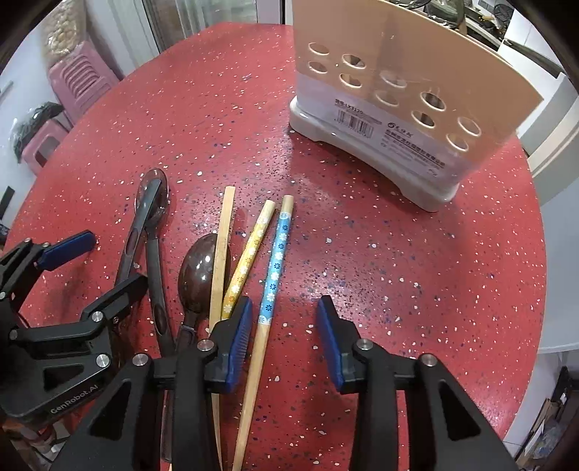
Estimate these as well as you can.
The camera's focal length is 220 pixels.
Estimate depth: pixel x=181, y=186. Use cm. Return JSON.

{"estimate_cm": 15.5}

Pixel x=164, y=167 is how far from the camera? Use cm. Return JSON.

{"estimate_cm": 16.2}

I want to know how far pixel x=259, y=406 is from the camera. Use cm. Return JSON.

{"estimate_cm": 10.7}

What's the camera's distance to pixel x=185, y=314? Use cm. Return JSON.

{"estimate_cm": 12.2}

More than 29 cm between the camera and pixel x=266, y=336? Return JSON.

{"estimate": false}

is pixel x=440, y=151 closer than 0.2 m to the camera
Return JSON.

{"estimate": true}

